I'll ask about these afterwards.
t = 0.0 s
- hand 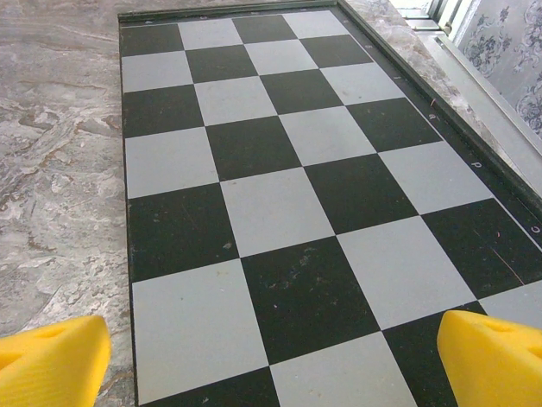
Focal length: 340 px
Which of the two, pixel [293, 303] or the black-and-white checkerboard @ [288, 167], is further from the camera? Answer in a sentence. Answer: The more distant is the black-and-white checkerboard @ [288, 167].
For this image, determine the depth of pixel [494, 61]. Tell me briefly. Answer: Approximately 37.0cm.
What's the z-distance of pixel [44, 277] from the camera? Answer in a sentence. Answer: Pixel [44, 277] sits about 16.2cm away.
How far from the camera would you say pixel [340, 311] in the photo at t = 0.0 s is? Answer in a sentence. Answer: It's 11.8cm away.
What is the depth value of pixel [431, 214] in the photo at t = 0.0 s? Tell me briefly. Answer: Close to 14.5cm.
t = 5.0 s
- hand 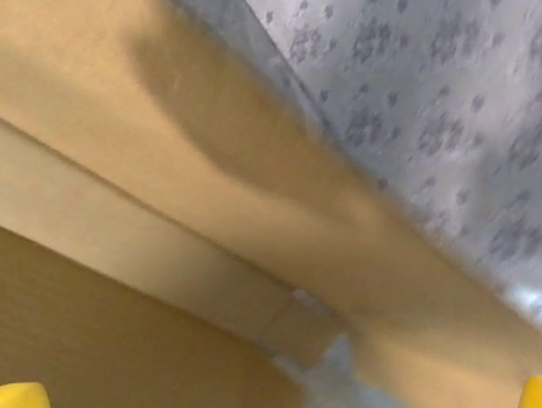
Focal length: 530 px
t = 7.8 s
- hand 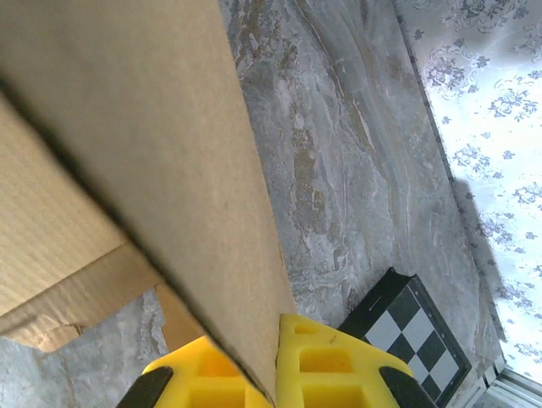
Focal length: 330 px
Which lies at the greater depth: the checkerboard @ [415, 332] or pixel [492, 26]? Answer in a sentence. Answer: The checkerboard @ [415, 332] is further.
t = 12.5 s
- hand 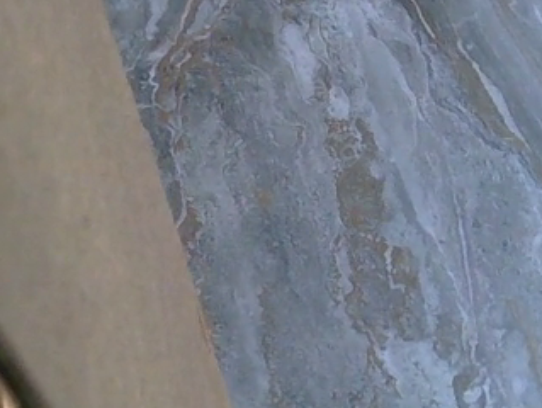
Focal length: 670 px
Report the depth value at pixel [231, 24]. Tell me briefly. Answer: Around 34.0cm.
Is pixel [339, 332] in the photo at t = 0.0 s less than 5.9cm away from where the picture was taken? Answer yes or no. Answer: No
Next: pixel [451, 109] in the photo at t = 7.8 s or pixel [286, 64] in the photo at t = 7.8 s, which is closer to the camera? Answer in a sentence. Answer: Pixel [286, 64] in the photo at t = 7.8 s is closer.
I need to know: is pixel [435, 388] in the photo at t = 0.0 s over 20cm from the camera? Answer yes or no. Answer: No
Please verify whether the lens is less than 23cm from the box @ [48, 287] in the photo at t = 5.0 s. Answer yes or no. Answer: No
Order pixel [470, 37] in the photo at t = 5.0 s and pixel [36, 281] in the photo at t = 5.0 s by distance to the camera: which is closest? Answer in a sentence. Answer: That's pixel [36, 281] in the photo at t = 5.0 s.
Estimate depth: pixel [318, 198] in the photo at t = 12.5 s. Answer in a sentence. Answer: That's 34.4cm.
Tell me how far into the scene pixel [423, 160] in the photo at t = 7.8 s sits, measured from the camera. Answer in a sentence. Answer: Its depth is about 45.0cm.
